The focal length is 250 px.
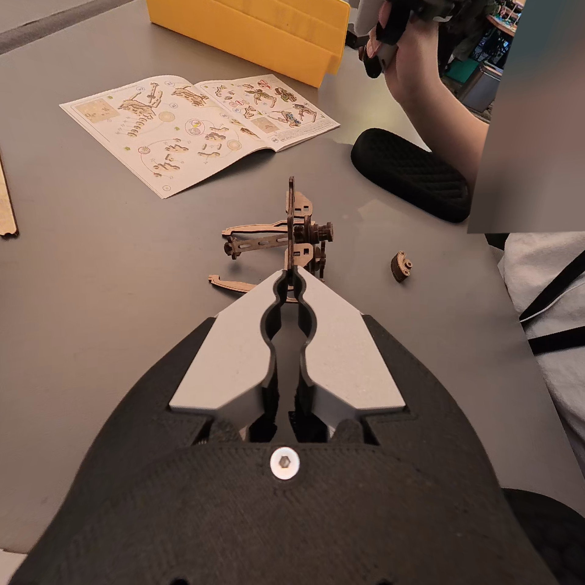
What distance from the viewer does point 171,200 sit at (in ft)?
0.690

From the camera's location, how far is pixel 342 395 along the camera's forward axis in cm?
6.7

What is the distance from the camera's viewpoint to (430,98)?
0.331 meters

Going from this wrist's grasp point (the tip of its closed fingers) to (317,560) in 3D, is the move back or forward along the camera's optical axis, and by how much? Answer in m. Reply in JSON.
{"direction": "back", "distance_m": 0.114}

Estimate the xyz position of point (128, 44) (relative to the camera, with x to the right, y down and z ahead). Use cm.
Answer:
(-20.8, -31.4, 31.1)

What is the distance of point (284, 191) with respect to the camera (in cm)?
26.0

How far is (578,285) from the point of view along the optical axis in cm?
22.5

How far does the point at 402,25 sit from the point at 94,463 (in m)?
0.436

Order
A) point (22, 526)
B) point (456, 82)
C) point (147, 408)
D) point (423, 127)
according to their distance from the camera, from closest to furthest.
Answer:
point (147, 408) < point (22, 526) < point (423, 127) < point (456, 82)

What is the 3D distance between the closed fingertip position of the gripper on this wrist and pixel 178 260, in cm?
9.1

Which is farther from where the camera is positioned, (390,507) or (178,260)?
(178,260)

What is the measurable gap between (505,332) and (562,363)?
0.047m

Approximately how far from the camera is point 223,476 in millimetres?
48

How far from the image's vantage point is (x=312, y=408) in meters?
0.075

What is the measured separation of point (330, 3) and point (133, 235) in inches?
16.20

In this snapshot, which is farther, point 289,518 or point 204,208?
point 204,208

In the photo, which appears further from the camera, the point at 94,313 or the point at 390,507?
the point at 94,313

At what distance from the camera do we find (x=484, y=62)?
2997 millimetres

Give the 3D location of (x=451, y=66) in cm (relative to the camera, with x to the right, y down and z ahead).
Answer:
(222.3, -316.7, 344.0)

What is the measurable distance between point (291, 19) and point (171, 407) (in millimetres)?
502

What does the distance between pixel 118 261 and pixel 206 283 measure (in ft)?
0.197

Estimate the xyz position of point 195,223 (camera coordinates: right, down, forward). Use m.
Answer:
(-0.082, -0.058, 0.206)

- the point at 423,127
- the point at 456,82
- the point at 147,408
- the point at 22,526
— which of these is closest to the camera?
the point at 147,408

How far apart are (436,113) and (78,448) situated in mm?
493

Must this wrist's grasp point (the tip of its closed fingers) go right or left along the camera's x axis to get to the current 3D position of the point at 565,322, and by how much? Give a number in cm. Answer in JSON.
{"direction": "right", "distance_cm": 25.9}

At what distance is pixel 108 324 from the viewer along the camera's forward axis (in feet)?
0.489

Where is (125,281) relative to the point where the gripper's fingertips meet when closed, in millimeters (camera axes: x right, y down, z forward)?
(-112, 7, 12)
